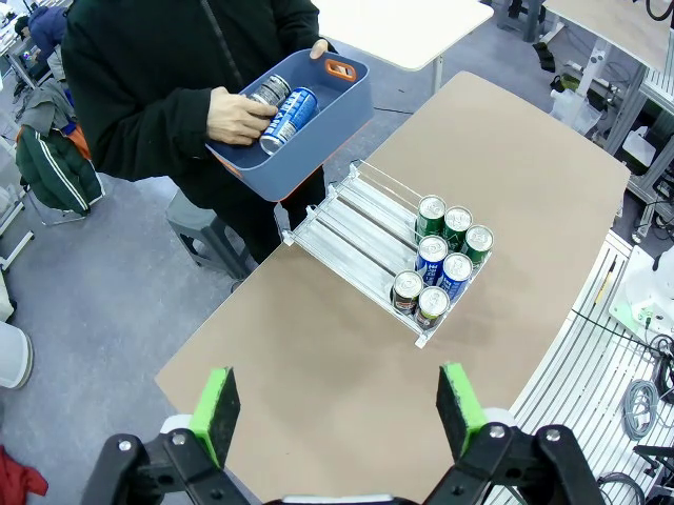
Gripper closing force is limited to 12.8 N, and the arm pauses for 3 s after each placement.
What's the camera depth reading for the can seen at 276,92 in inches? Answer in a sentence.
The can seen at 276,92 has a depth from the camera of 25.3 in.
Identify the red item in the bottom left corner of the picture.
A piece of red fabric
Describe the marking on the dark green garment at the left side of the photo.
It has white stripes running along it.
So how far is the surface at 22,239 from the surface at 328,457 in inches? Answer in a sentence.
The estimated distance from the surface at 328,457 to the surface at 22,239 is 108.8 in.
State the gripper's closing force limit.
The gripper's closing force is limited to 12.8 N.
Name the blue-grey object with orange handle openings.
A plastic storage bin
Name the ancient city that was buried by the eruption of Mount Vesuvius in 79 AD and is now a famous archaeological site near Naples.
The city was Pompeii.
